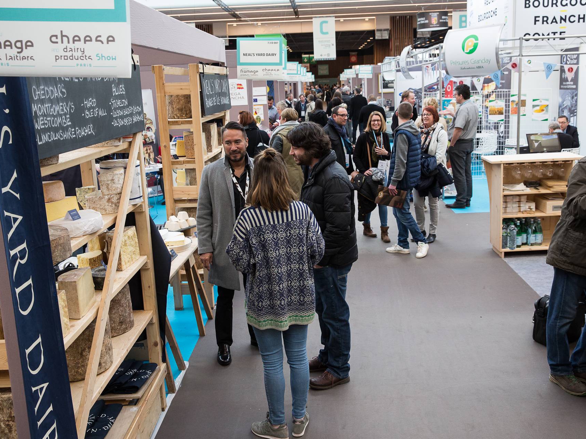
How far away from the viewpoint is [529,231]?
6.08 m

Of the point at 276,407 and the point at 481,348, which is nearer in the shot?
the point at 276,407

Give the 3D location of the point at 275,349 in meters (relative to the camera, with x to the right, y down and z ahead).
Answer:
(-0.09, 0.69, 2.91)

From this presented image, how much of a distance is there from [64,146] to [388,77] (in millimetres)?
16434

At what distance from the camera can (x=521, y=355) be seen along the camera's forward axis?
389cm

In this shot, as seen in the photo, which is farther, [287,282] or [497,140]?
[497,140]

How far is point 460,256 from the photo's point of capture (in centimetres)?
617

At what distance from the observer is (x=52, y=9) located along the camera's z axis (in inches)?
59.5

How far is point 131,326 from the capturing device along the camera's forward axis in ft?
10.1

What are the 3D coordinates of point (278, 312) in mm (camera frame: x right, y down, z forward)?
(-75, 476, 2795)

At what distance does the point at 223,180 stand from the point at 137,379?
1.39 metres

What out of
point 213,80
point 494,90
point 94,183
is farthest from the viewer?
point 494,90

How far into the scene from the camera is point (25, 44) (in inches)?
58.7

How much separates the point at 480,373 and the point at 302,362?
1410 millimetres

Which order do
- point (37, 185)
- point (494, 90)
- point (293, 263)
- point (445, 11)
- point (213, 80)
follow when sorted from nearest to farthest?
1. point (37, 185)
2. point (293, 263)
3. point (213, 80)
4. point (494, 90)
5. point (445, 11)

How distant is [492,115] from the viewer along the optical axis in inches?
403

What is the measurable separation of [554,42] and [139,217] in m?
7.95

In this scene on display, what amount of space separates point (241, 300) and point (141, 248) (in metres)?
2.10

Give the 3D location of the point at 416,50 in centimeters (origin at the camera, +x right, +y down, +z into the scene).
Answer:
(311, -425, 1375)

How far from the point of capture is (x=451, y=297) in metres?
5.01

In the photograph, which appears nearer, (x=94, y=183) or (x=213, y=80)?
(x=94, y=183)

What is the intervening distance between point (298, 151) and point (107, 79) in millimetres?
1170

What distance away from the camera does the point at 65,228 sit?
228 cm
